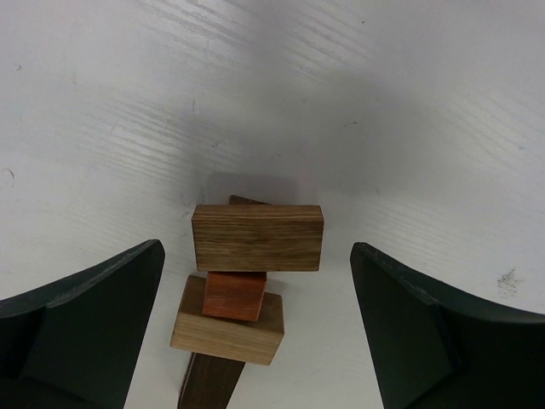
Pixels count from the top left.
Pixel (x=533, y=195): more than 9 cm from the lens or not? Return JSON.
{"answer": true}
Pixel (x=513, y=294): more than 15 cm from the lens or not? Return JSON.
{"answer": true}
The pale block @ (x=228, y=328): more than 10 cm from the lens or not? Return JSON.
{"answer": true}
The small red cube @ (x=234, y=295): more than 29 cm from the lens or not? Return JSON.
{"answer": false}
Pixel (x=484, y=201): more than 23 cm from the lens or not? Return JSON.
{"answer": false}
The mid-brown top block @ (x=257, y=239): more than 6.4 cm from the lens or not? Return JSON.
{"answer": true}
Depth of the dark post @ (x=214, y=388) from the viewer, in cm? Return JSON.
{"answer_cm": 20.4}
